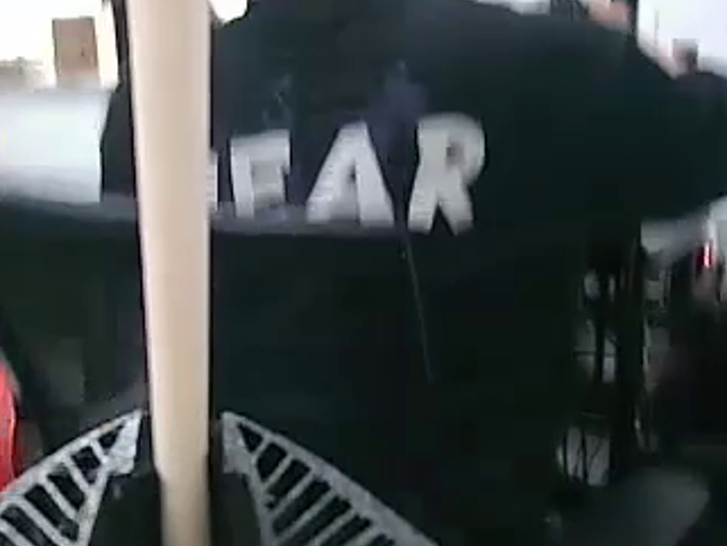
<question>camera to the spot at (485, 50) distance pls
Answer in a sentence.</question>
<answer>Judging by eye, the spot at (485, 50) is 25.8 inches from the camera.</answer>
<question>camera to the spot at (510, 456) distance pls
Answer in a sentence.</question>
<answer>Judging by eye, the spot at (510, 456) is 27.5 inches from the camera.</answer>
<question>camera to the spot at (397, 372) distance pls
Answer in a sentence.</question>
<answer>Judging by eye, the spot at (397, 372) is 25.4 inches from the camera.</answer>
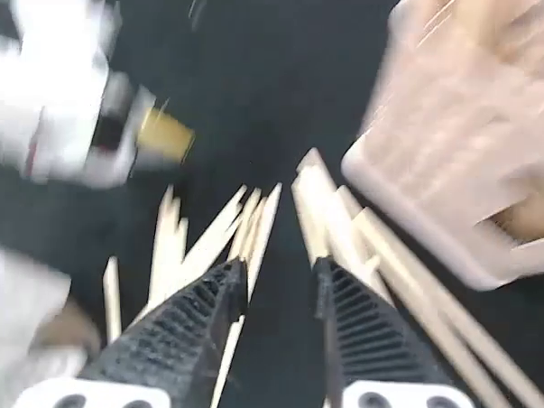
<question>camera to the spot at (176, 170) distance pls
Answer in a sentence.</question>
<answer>Judging by eye, the spot at (176, 170) is 11.4 inches from the camera.</answer>
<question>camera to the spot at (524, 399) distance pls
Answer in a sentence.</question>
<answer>Judging by eye, the spot at (524, 399) is 10.2 inches from the camera.</answer>
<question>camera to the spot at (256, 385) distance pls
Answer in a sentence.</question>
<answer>Judging by eye, the spot at (256, 385) is 10.2 inches from the camera.</answer>
